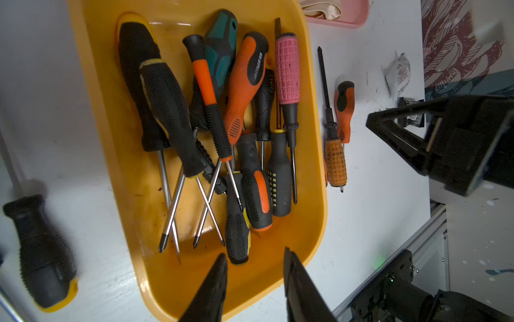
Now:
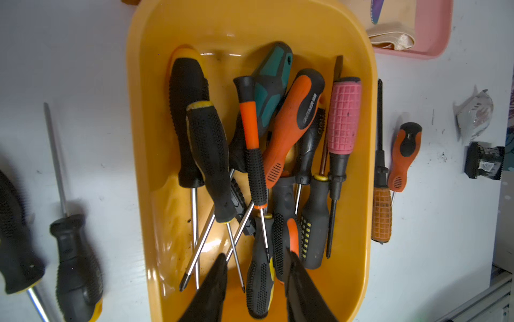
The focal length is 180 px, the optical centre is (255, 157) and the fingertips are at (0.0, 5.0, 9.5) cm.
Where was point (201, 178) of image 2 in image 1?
[164, 137]
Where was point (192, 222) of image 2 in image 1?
[162, 186]
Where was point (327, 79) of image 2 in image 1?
[270, 40]
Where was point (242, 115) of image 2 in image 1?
[196, 74]
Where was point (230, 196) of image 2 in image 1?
[196, 152]
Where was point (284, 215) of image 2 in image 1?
[250, 169]
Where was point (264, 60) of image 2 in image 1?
[211, 25]
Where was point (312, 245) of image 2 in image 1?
[280, 193]
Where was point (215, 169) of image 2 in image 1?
[176, 123]
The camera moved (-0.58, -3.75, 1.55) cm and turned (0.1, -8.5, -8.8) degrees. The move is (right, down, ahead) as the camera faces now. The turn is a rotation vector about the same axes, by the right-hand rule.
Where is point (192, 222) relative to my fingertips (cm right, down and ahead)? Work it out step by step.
Match in image 1: (162, 186)
Lens distortion: small
Without the rotation = (162, 186) rotated by (-0.1, 8.5, 8.8) degrees = (190, 173)
Disparity in y = 173 - 222 = -49 px
Pixels from centre = 173 - 157 = 16 px
Depth = (focal length * move down - pixels from centre * move ahead) / disparity = (180 * (-3.75) - 16 * 1.55) / (-49) = (-675 - 24.8) / (-49) = -699.8 / (-49) = 14.3 cm
Right of the camera: about -5.1 cm
Down from the camera: about 4.8 cm
Offset = (right, down, depth) - fingertips = (-5.1, 4.8, 14.3) - (0.0, 5.0, 9.5) = (-5.1, -0.2, 4.8) cm
Between the fingers? no
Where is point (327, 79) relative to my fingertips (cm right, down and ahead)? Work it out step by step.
Match in image 1: (270, 40)
Lens distortion: small, but non-square pixels can throw off triangulation
Depth by eye: about 15.9 cm
Right of the camera: about 6.3 cm
Down from the camera: about -6.5 cm
Offset = (right, down, depth) - fingertips = (6.3, -6.5, 15.9) - (0.0, 5.0, 9.5) = (6.3, -11.5, 6.4) cm
Between the fingers? no
